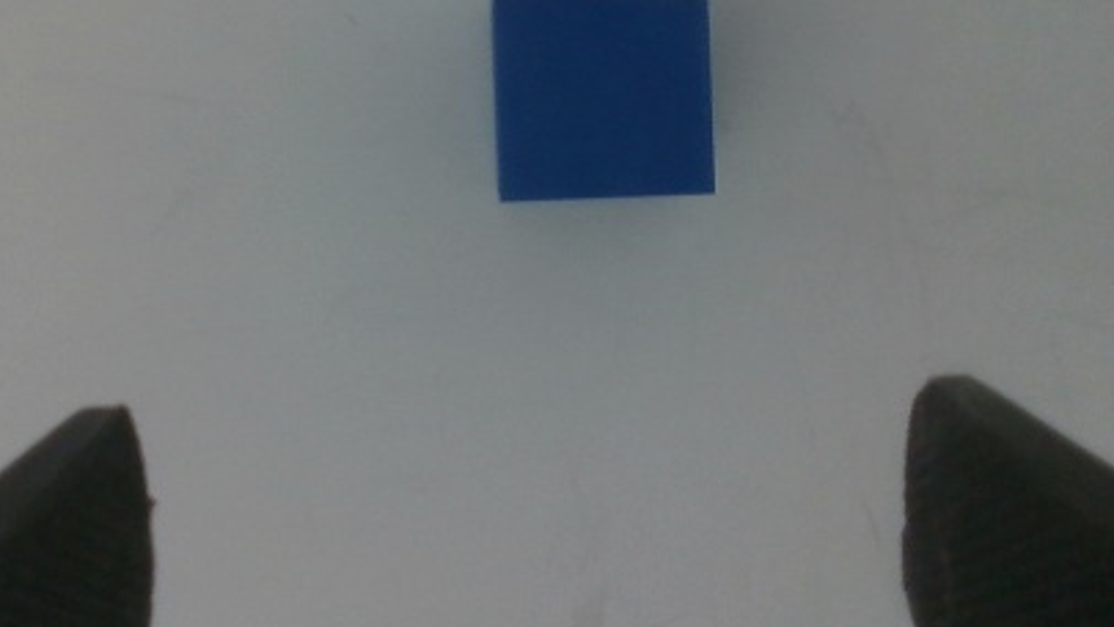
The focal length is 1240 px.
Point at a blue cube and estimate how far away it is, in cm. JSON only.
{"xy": [598, 45], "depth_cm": 28.2}
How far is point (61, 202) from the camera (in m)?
0.329
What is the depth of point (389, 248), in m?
0.332
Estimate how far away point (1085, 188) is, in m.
0.337
